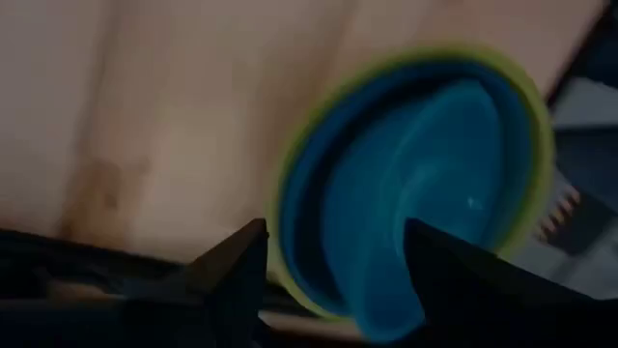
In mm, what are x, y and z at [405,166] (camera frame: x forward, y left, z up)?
(171, -51, 6)

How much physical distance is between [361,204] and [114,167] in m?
0.173

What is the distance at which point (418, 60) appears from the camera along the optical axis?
15.6cm

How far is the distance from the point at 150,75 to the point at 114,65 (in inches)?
0.82

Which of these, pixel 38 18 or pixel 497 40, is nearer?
pixel 38 18

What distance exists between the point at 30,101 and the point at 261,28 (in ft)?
0.493

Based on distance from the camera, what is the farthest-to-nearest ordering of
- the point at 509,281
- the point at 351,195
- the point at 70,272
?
the point at 70,272, the point at 351,195, the point at 509,281

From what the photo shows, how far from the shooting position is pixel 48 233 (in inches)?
8.83

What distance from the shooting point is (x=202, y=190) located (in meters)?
0.240

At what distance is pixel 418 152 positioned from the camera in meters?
0.173

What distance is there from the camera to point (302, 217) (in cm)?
17.6

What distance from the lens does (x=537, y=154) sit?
0.193m

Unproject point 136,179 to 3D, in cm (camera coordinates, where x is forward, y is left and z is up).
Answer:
(22.4, 12.6, -0.2)

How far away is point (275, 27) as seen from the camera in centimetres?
20.8

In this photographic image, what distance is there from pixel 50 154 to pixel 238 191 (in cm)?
12.5

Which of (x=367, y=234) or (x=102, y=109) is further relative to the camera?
(x=102, y=109)

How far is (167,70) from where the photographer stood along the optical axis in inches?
7.96

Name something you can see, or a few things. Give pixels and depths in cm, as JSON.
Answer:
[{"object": "bright blue bowl", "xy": [424, 202], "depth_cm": 19.1}, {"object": "light blue bowl", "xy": [311, 197], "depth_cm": 17.5}, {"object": "large lime-green bowl", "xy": [536, 145], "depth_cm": 19.1}]
